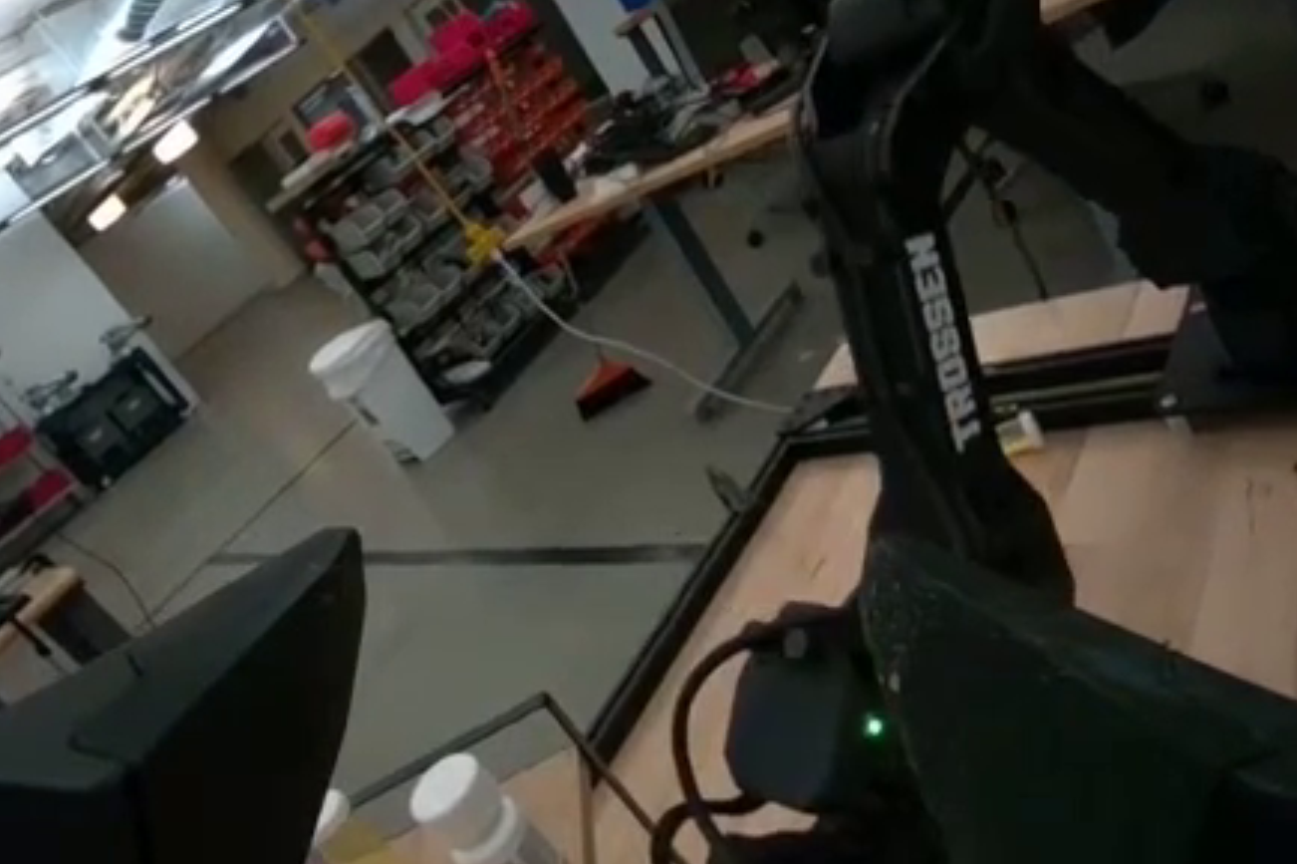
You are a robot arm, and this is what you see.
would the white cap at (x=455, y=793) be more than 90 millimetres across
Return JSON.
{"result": false}
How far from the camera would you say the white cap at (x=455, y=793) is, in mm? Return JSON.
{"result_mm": 390}
